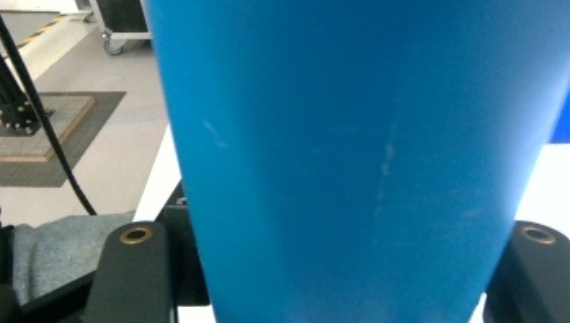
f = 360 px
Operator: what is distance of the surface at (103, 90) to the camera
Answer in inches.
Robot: Approximately 59.8 in
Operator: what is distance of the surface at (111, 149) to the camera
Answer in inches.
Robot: Approximately 48.1 in
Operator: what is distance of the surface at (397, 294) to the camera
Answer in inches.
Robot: Approximately 2.3 in
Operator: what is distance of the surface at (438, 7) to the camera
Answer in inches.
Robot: Approximately 1.3 in
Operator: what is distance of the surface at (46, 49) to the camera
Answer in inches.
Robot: Approximately 72.1 in
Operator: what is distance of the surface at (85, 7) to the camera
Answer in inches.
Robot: Approximately 85.4 in
